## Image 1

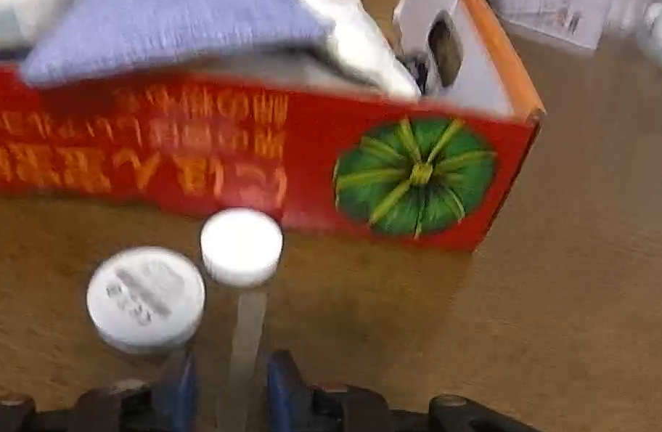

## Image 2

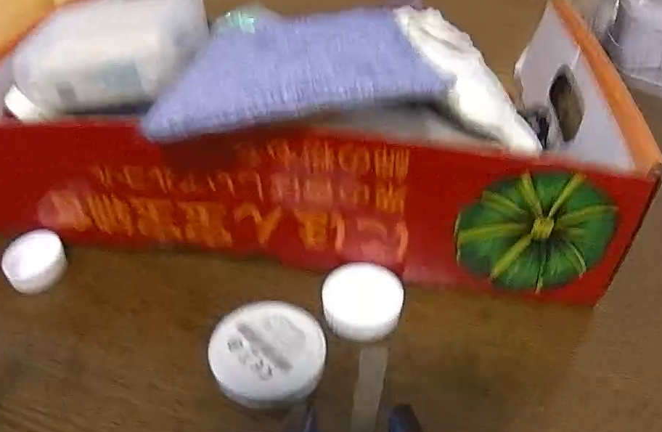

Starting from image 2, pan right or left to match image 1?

right

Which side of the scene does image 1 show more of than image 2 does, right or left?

right

